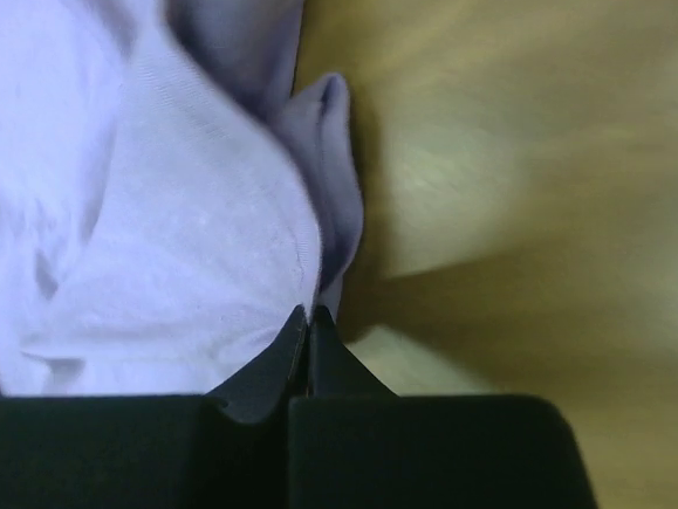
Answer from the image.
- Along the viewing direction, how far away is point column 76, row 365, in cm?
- Point column 76, row 365 sits about 22 cm away.
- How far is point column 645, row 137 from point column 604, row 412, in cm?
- Just about 7 cm.
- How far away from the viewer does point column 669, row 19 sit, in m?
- The camera is 0.10 m from point column 669, row 19.
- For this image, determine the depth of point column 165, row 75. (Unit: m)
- Depth: 0.15 m.
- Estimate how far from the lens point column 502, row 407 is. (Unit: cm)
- The camera is 3 cm from point column 502, row 407.
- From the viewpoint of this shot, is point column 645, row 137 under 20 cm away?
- Yes.
